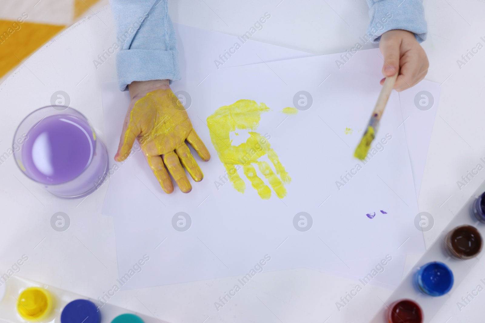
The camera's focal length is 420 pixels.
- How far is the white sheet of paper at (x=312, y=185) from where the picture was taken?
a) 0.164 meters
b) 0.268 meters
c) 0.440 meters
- c)
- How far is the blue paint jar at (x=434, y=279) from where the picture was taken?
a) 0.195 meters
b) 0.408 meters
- b)
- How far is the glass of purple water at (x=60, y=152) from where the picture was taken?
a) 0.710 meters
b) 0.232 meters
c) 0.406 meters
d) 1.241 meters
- c)
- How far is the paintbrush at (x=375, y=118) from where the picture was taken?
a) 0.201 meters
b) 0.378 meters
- b)
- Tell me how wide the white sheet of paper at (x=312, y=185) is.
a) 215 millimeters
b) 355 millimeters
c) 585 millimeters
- a)
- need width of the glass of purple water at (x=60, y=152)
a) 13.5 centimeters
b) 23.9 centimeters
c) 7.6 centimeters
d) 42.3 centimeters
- c)
